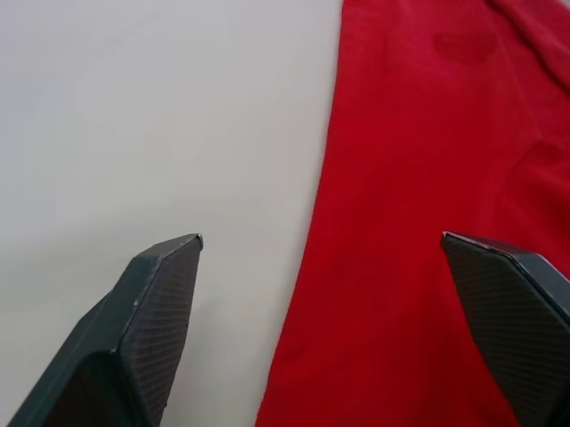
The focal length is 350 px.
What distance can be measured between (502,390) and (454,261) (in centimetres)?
3.1

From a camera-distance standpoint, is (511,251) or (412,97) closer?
(511,251)

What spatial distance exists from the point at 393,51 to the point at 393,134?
9.1cm

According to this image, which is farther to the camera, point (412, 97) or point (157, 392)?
point (412, 97)

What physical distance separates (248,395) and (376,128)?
13.7 cm

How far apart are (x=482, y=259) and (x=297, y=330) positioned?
0.199ft

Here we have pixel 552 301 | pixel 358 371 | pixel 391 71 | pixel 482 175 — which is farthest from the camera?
pixel 391 71

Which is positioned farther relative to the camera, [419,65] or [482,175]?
[419,65]

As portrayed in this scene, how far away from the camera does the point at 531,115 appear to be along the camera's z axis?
0.187 meters

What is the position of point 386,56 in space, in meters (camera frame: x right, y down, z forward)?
(0.067, -0.103, 0.231)

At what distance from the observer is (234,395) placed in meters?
0.101

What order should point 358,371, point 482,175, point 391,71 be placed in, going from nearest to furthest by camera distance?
1. point 358,371
2. point 482,175
3. point 391,71

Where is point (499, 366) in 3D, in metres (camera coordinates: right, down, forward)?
(0.045, 0.033, 0.073)

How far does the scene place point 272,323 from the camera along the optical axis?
4.61 inches

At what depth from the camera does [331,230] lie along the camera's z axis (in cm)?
13.7

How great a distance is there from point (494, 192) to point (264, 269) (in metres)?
0.105

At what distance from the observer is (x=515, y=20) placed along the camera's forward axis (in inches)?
10.14

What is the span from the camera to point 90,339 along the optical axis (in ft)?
0.186

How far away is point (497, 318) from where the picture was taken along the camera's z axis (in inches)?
2.92

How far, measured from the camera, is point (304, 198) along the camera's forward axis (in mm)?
156

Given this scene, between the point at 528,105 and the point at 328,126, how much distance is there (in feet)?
0.382

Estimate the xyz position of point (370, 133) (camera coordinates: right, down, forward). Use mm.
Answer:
(43, -40, 178)

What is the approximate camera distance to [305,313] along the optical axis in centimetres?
11.7
